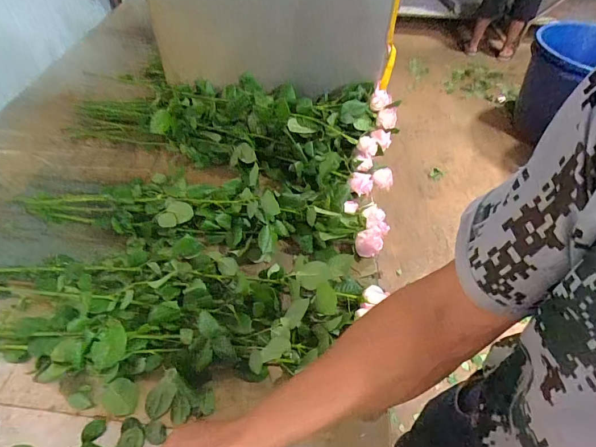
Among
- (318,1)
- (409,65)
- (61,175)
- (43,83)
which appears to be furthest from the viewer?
(409,65)

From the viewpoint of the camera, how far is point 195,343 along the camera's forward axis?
1.740 feet

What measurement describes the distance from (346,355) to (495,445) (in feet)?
0.546

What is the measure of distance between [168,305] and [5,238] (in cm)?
39.0

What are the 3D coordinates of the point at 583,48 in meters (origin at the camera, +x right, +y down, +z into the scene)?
(1.413, -0.869, 1.880)

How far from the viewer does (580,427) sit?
0.242m

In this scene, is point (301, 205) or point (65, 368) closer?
point (65, 368)

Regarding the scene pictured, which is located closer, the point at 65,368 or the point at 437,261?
the point at 65,368

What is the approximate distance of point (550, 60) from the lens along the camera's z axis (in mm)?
1909

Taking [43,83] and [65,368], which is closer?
[65,368]

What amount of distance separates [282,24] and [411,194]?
1098mm

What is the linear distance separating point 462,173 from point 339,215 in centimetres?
145.2

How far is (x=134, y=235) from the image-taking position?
2.193 ft

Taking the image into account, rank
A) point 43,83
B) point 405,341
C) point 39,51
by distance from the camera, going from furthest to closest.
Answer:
point 39,51 → point 43,83 → point 405,341

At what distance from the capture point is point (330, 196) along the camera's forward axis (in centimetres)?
70.0

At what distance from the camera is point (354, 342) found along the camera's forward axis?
0.369m

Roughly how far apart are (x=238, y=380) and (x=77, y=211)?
47.2 cm

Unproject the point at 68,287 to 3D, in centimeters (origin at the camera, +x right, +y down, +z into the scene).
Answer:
(-37.0, 10.3, 57.3)

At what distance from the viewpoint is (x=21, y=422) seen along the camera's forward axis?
0.469 meters

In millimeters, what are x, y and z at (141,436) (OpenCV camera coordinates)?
(-205, 280, 468)

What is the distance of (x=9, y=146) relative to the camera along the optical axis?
830 mm

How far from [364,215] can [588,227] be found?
0.491 metres

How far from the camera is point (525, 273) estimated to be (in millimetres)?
270
